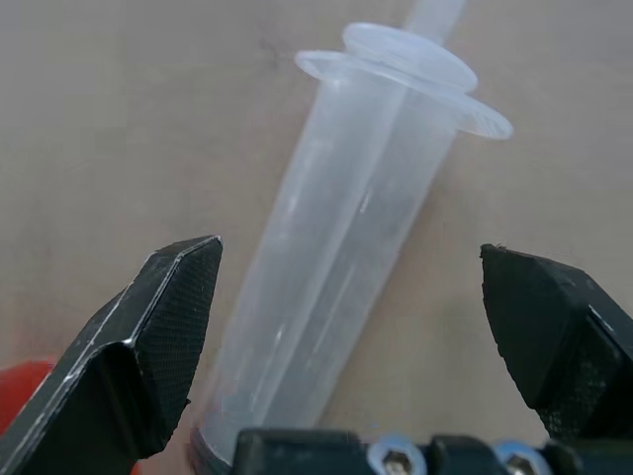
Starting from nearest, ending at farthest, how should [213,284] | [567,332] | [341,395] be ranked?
[567,332]
[213,284]
[341,395]

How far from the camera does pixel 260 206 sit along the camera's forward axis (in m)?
0.13

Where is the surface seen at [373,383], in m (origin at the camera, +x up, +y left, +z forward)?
(-0.045, -0.020, 0.118)

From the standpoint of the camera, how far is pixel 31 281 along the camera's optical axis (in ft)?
0.52

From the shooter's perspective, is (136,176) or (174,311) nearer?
(174,311)

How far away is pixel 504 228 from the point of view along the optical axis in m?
0.11

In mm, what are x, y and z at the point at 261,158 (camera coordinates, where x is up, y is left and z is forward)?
(25, 15, 128)

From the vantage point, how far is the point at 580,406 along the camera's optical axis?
0.06 meters

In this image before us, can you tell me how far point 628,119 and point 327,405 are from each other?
0.12 m

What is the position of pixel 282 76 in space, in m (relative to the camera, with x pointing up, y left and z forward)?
(0.051, 0.008, 0.125)

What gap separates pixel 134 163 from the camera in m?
0.14

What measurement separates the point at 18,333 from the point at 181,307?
0.445 feet

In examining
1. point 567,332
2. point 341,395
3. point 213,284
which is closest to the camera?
point 567,332

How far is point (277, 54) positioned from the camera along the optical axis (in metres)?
0.12

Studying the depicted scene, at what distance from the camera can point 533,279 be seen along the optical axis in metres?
0.08

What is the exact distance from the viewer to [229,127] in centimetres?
13.1

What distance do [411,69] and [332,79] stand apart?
0.03 metres

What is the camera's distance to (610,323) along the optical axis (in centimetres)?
6.1

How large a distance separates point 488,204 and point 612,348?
5.7cm

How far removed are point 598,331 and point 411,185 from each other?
0.194 feet

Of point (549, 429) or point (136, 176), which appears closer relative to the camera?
point (549, 429)

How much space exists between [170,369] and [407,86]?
8.4cm

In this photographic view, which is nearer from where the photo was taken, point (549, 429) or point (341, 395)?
point (549, 429)
